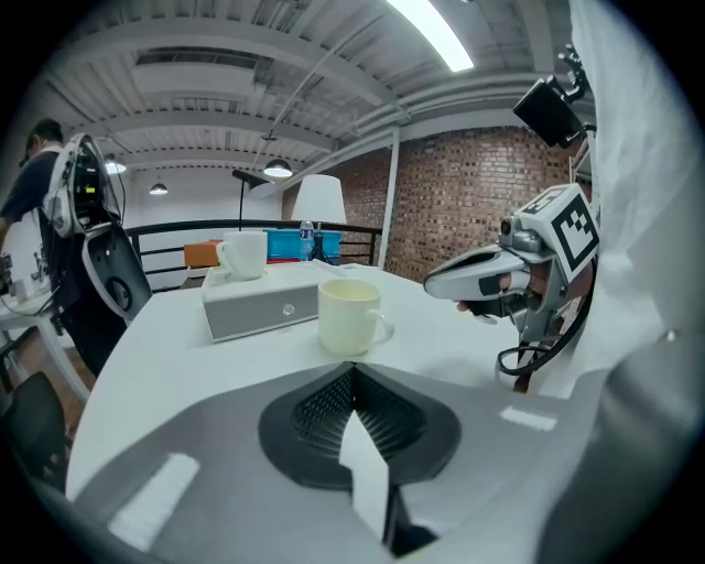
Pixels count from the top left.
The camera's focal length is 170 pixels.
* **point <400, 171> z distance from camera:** 215 cm
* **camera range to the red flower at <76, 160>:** not in view
